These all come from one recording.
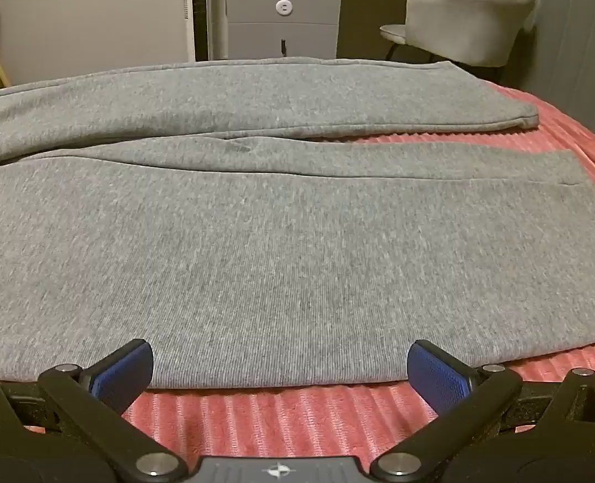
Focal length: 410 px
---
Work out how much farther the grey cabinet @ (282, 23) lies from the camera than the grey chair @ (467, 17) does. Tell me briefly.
0.200 m.

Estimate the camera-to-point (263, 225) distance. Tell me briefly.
It's roughly 0.295 m from the lens.

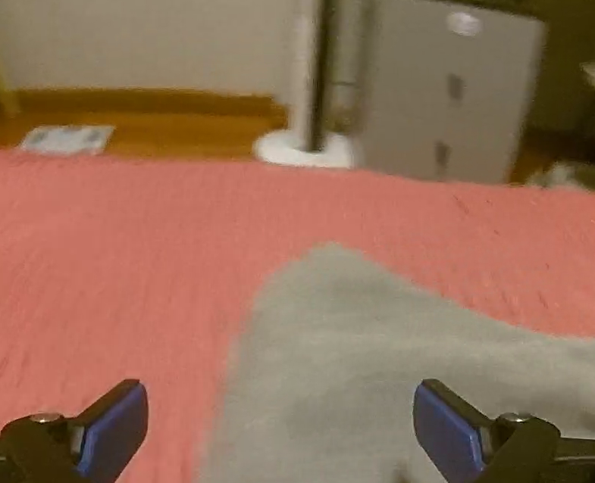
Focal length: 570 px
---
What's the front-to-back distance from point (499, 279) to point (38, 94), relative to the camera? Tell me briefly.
Looks like 1.345 m.

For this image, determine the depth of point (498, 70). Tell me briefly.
The camera is 1.255 m from point (498, 70).

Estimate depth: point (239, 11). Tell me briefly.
I'd estimate 1.611 m.

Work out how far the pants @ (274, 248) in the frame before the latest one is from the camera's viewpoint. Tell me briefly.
Looks like 0.273 m.

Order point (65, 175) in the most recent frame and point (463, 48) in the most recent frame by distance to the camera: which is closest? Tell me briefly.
Point (65, 175) in the most recent frame, by the look of it.

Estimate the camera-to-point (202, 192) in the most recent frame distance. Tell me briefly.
Depth: 0.402 m.

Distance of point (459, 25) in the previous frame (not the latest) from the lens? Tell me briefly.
Roughly 1.139 m.

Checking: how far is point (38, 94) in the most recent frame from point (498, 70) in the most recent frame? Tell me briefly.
Straight line: 1.402 m.

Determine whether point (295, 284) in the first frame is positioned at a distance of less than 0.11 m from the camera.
No.

